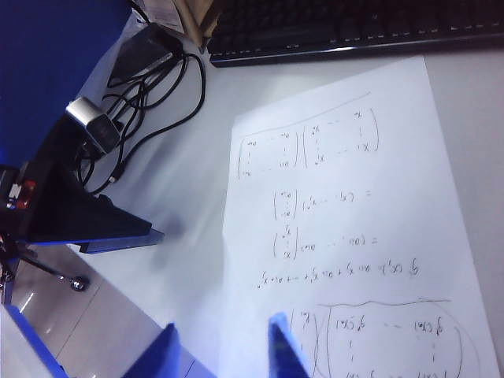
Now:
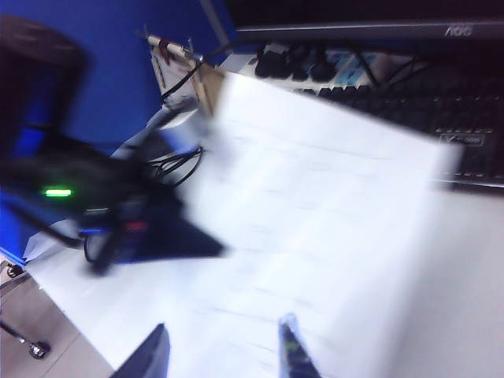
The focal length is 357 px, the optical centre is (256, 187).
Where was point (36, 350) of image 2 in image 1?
[76, 283]
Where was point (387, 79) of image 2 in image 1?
out of view
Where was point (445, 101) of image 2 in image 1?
out of view
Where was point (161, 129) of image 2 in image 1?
moved
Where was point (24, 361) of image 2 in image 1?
[67, 295]
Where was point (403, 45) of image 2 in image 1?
out of view
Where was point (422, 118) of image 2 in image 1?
out of view
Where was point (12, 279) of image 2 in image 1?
hidden
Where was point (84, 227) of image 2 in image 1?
moved
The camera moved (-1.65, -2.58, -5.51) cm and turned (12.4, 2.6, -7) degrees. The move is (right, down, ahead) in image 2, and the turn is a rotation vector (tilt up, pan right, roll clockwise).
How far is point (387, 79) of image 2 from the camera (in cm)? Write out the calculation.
In image 1: out of view, so can't triangulate
Depth ≈ 51.9 cm
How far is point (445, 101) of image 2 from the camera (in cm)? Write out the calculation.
In image 1: out of view, so can't triangulate
Depth ≈ 41.5 cm
